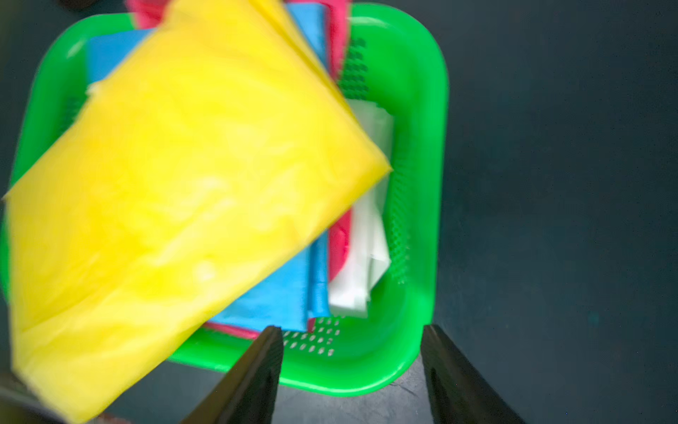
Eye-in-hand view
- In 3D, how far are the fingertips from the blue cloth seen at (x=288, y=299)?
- 7.8 centimeters
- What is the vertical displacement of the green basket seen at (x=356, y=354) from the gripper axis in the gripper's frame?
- 6.7 centimeters down
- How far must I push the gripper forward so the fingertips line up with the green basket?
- 4.2 centimeters
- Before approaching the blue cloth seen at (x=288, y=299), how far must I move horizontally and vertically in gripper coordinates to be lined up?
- 4.2 centimeters left, 3.5 centimeters down
